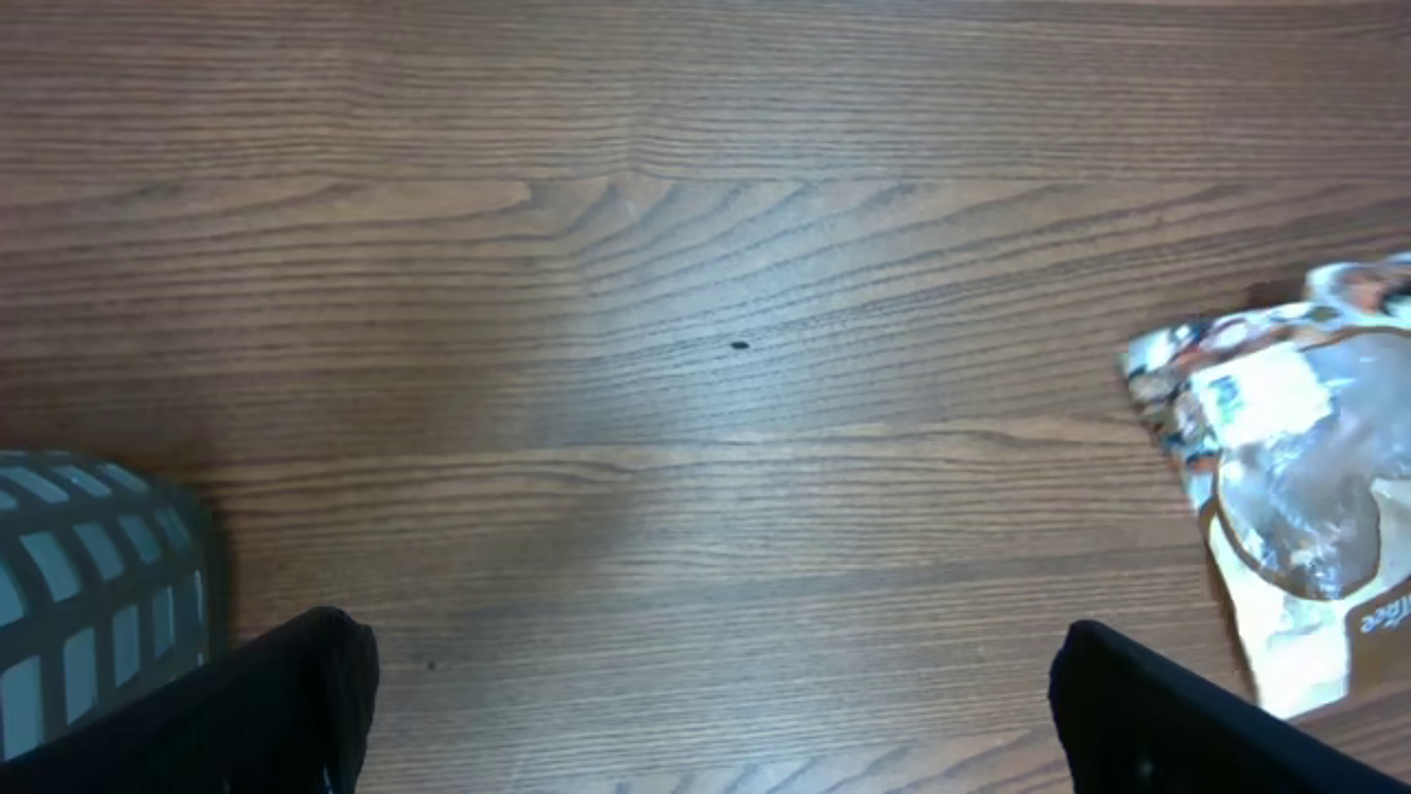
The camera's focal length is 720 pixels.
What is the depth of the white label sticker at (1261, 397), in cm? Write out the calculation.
Actual size ≈ 5.6 cm
Edge pixels: (1206, 417), (1317, 379)
Size in pixels = √((1317 - 1206)² + (417 - 379)²) = 117 px
Distance from the camera = focal length × actual size / size in pixels = 720 × 5.6 / 117 = 34.5 cm
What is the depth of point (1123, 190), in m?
0.373
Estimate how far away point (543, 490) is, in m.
0.331
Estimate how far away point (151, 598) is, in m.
0.245
